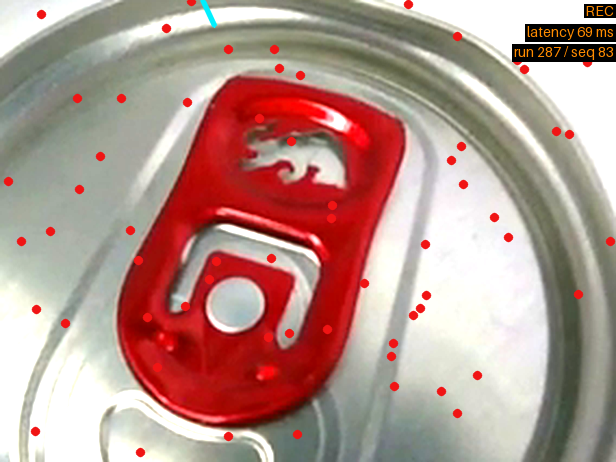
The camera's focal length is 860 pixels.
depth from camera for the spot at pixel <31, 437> 0.073 metres
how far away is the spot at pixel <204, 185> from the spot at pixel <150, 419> 0.021 metres
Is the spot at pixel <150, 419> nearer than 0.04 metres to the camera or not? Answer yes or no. no
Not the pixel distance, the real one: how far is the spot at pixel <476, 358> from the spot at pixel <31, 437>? 0.039 metres
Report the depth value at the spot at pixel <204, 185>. 0.076 metres
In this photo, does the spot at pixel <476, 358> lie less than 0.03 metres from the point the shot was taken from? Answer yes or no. no
